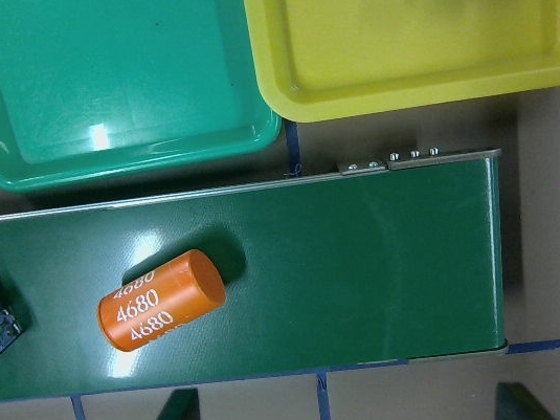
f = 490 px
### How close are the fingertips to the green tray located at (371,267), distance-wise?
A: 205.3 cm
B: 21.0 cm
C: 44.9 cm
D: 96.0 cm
B

